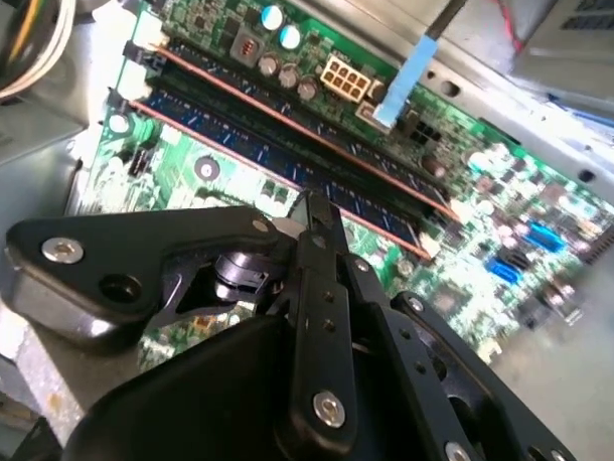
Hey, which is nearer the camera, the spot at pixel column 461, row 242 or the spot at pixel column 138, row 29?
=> The spot at pixel column 138, row 29.
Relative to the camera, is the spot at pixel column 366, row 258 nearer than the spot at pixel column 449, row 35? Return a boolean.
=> False
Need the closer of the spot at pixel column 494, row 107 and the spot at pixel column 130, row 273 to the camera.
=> The spot at pixel column 130, row 273.
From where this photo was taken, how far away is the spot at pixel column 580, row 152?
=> ~19.4 centimeters.
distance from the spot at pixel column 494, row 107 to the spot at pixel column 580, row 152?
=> ~5.1 centimeters.
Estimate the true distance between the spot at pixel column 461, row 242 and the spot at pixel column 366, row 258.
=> ~4.9 centimeters.
